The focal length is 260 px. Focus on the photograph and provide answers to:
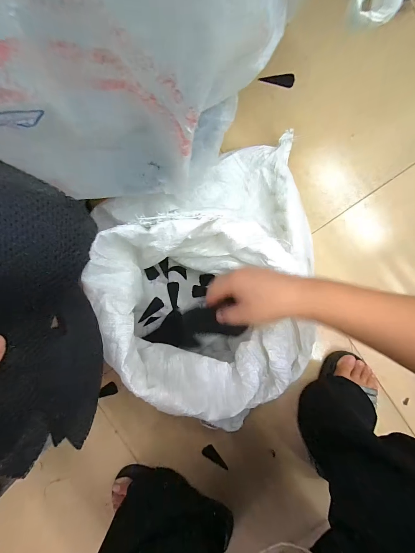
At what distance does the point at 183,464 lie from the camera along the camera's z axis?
1.742 feet

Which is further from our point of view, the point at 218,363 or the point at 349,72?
the point at 349,72

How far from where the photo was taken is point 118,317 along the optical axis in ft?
1.058

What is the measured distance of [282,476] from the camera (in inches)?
20.31

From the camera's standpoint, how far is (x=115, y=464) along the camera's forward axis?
21.93 inches

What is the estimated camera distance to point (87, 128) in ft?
0.789

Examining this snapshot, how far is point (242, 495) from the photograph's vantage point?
524 millimetres

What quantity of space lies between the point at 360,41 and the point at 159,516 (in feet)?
3.149

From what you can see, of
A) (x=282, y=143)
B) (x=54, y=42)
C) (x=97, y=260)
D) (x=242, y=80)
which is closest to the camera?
(x=54, y=42)

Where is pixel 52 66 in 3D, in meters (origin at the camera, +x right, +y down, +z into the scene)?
(-0.105, -0.142, 0.176)

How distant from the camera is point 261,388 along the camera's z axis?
40.9 cm

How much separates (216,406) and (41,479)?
44.4cm

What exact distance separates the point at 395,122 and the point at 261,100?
27.2cm

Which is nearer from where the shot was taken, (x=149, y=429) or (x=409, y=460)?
(x=409, y=460)

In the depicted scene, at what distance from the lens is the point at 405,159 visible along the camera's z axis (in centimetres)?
53.3

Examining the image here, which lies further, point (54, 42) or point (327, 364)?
point (327, 364)

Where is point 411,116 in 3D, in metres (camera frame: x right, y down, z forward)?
(0.406, -0.319, 0.518)

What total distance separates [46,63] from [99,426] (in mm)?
646

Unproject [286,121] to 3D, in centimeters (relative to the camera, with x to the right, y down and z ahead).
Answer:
(16.9, -33.2, 55.6)

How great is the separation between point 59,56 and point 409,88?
0.635 metres

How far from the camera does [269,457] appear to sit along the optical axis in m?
0.527

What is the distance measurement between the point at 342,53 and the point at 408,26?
0.124m

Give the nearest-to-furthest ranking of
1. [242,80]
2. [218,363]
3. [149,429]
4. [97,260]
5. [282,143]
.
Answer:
[242,80]
[97,260]
[218,363]
[282,143]
[149,429]
